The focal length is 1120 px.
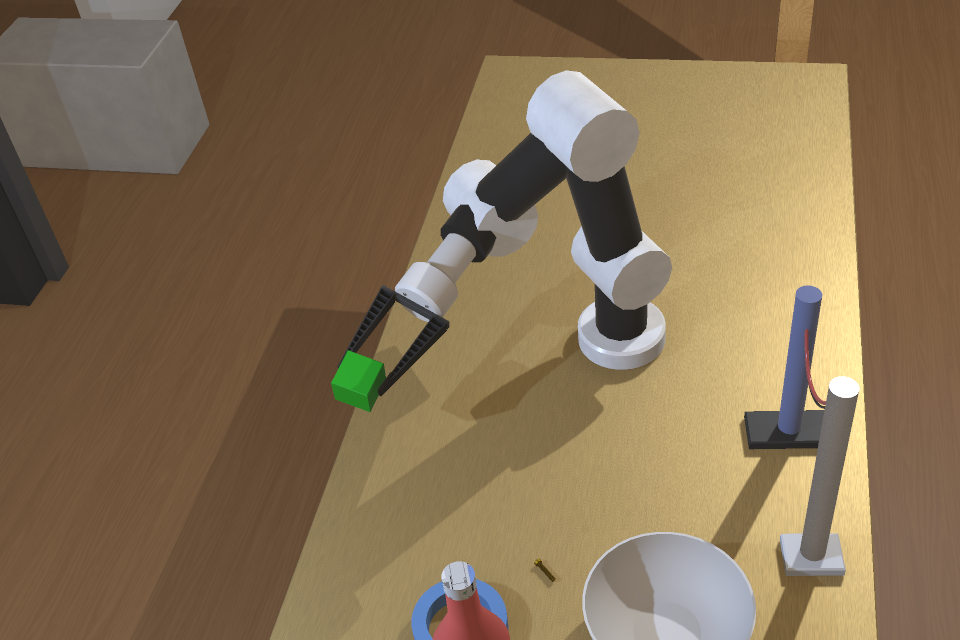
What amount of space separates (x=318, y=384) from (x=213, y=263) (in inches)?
21.25

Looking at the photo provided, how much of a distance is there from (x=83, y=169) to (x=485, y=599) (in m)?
2.296

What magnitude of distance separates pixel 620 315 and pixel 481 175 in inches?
10.57

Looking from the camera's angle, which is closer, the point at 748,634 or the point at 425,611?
the point at 748,634

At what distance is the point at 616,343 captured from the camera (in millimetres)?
1566

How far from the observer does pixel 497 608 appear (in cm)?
129.2

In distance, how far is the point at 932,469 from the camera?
7.078 feet

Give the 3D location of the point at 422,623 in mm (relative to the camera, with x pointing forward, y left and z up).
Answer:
(1287, 66, -348)

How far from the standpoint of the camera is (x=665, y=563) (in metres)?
1.312

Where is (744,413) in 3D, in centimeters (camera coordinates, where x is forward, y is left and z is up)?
(148.6, -35.0, -12.4)

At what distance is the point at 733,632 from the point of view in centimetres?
124.3

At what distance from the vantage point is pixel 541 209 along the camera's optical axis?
72.94 inches

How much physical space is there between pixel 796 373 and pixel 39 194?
2.393 metres

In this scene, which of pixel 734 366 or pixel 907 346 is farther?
pixel 907 346

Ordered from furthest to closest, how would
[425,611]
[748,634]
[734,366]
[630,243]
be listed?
[734,366], [630,243], [425,611], [748,634]

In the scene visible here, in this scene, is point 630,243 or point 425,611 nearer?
point 425,611

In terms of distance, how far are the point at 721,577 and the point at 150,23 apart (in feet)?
7.780

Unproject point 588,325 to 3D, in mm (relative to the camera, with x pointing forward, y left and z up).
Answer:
(1596, -154, -8)

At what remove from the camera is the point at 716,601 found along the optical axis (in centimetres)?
128.1

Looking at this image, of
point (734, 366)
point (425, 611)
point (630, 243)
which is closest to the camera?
point (425, 611)

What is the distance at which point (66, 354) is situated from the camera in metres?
2.621

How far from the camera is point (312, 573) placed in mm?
1379

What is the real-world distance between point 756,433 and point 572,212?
54.4 cm
